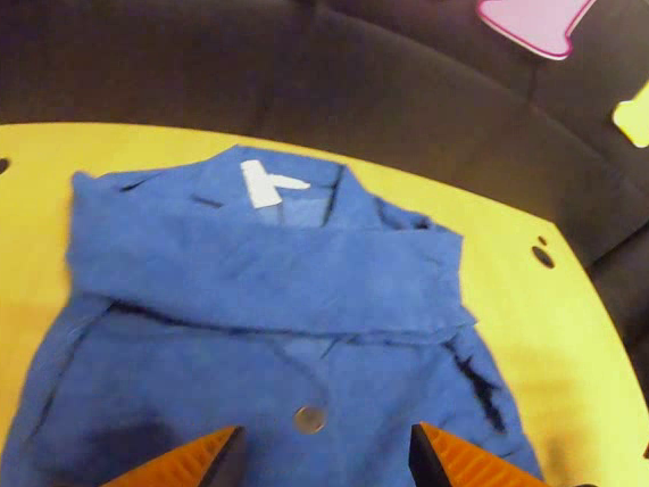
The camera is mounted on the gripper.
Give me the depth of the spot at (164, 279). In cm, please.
Approximately 28 centimetres
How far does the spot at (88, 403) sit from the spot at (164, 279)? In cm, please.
Approximately 13 centimetres
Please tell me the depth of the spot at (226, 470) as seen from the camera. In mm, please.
Approximately 99 millimetres
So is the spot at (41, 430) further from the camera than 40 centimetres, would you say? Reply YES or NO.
NO
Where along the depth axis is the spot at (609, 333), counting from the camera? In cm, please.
Approximately 48 centimetres
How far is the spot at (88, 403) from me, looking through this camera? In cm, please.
Approximately 19 centimetres
